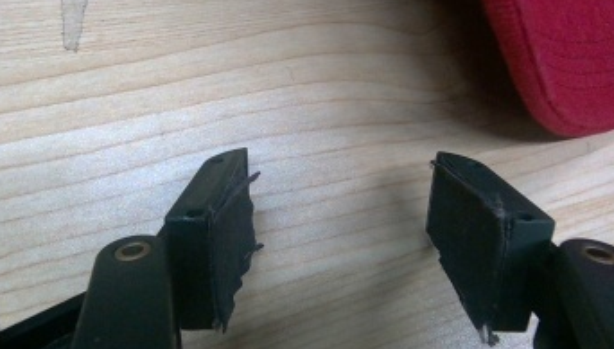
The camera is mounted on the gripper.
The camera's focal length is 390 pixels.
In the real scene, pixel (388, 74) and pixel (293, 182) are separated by 5.1 cm, point to point.
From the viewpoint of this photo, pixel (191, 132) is 11.9 cm away.
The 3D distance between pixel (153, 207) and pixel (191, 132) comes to 2.5 cm.
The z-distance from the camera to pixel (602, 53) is 13.8 cm.
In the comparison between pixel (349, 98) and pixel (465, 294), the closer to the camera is pixel (465, 294).
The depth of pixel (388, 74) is 13.3 cm.
